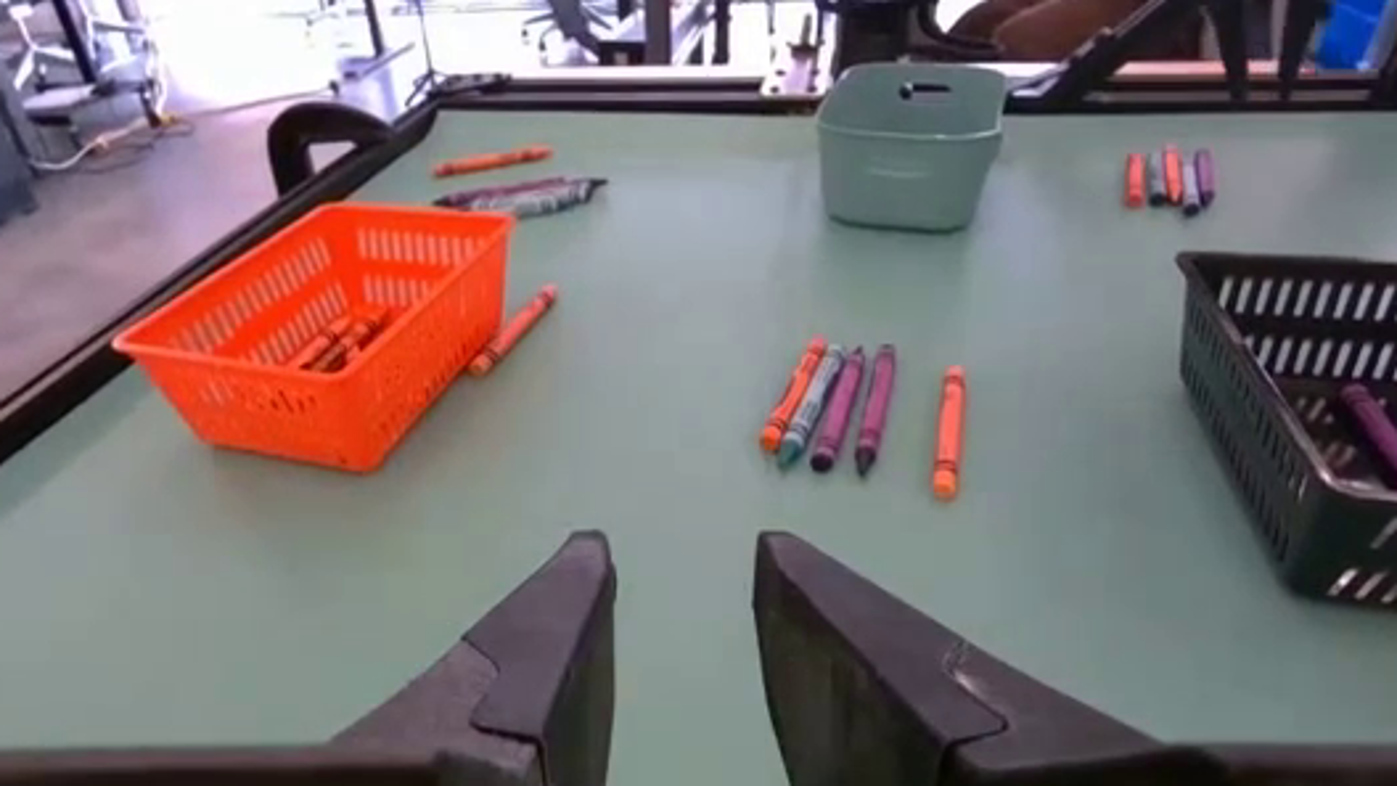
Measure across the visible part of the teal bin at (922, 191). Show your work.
Physical size ≈ 9.5 cm
Edges: (819, 138), (996, 152)
Apparent size = √((996 − 819)² + (152 − 138)²) = 178 px
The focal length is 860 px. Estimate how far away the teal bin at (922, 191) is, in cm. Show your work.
Depth = focal length × physical size / apparent size = 860 × 9.5 / 178 = 45.9 cm
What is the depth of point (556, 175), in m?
0.614
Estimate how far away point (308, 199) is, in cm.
58.0
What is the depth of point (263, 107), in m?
3.197
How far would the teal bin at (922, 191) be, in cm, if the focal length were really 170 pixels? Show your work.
Depth = focal length × physical size / apparent size = 170 × 9.5 / 178 = 9.1 cm
